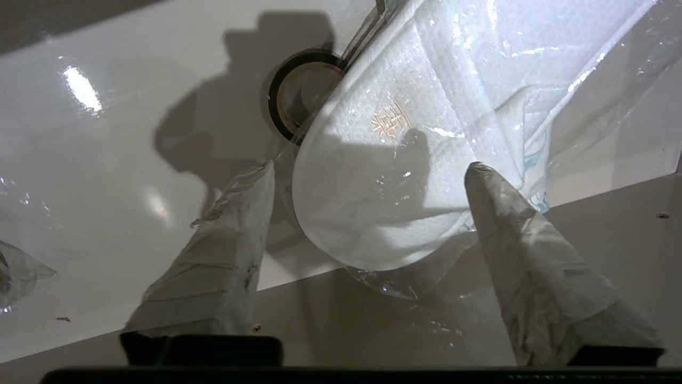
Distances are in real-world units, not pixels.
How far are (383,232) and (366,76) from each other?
0.093 metres

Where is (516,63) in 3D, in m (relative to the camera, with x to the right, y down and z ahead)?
(0.084, -0.062, 0.165)

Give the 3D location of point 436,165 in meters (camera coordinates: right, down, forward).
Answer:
(0.052, -0.015, 0.189)

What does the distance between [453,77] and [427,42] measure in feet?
0.067

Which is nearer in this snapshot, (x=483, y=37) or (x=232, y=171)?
(x=483, y=37)

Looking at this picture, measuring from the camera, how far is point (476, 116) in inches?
6.81

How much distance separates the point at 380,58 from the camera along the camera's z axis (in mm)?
166

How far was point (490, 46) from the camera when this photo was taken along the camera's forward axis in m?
0.160

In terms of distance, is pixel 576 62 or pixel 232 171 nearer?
pixel 576 62

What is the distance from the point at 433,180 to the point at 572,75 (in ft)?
0.280

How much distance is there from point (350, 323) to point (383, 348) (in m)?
0.033

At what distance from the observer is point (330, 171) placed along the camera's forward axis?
0.198 m

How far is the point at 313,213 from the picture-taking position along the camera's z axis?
21.4 cm

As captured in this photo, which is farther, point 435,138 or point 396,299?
point 396,299

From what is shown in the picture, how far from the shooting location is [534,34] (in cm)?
15.9

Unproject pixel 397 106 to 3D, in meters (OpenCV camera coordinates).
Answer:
(0.029, -0.044, 0.178)

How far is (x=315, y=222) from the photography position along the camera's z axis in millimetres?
218

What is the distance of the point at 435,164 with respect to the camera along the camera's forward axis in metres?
0.189

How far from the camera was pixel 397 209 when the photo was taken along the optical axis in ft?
0.669

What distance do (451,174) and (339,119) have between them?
6.9 cm

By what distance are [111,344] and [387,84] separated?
32.9cm
